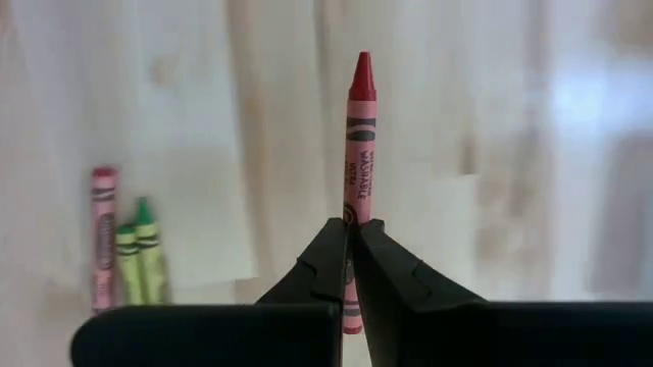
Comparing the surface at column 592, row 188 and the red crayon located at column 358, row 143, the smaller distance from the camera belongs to the red crayon located at column 358, row 143.
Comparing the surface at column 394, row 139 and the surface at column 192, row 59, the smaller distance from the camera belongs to the surface at column 192, row 59.
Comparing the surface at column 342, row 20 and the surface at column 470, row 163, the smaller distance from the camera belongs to the surface at column 342, row 20.
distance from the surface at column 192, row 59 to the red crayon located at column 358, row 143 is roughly 4.1 in
